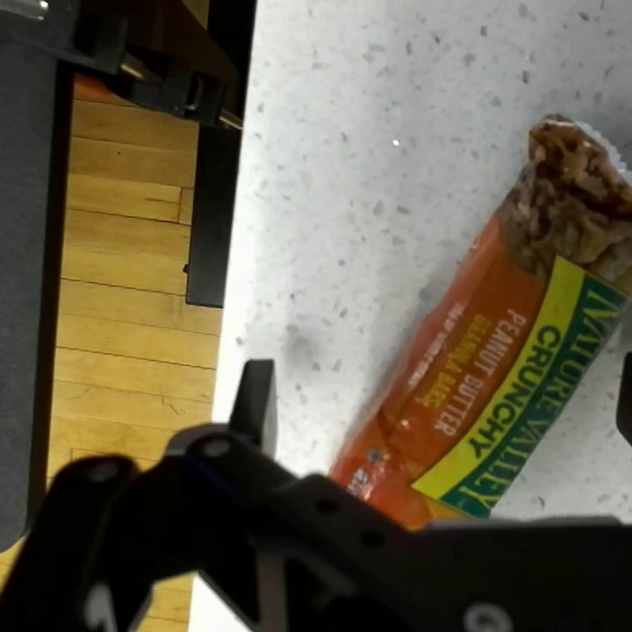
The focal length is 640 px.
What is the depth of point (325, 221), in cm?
17.6
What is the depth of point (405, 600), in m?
0.07
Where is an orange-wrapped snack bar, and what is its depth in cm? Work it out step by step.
Position in the image: (562, 260)
Edges: (448, 288), (583, 372)
Apparent size = sqrt((583 - 448)^2 + (372 - 288)^2) = 159 px
True size: about 3.8 cm
Depth = focal length * true size / apparent size = 640 * 3.8 / 159 = 15.3 cm
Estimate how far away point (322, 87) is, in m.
0.17
